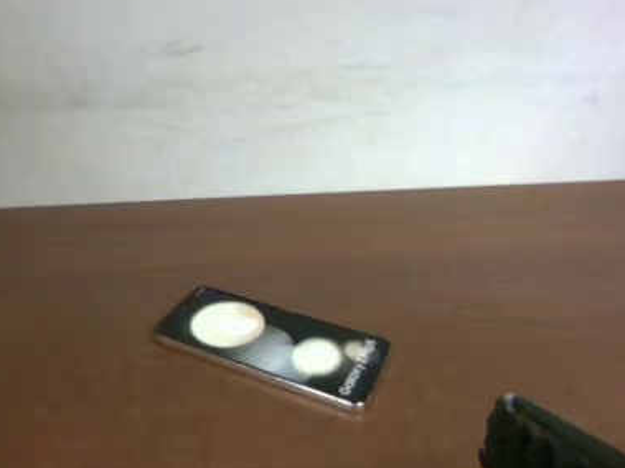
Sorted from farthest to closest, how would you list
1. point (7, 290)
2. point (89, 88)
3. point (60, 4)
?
point (89, 88) > point (60, 4) > point (7, 290)

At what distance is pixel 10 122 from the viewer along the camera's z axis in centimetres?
55.2

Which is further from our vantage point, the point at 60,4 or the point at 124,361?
the point at 60,4

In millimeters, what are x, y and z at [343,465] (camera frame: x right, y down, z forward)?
(17, 132, 309)

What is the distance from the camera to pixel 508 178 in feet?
2.196

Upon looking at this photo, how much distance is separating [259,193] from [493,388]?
0.355m

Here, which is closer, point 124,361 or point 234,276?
point 124,361

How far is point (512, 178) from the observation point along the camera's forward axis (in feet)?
2.198

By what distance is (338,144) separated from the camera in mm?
620

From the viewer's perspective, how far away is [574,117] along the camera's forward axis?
0.643 m

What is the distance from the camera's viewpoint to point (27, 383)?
35.3 cm

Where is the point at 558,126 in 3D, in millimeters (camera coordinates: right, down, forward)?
(277, -123, 646)

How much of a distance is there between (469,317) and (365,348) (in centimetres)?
10.0

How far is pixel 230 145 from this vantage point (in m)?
0.601

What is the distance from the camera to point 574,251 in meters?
0.533

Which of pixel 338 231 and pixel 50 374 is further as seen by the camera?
pixel 338 231

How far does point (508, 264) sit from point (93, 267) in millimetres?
385

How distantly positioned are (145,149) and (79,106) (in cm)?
8.4

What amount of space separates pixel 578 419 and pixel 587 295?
0.150 m

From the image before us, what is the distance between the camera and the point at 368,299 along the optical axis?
455 mm

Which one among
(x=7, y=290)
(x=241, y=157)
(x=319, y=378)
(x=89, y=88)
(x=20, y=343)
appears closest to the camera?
(x=319, y=378)

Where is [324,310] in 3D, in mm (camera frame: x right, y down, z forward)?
(8, 62, 439)

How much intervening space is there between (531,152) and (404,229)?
0.669 feet
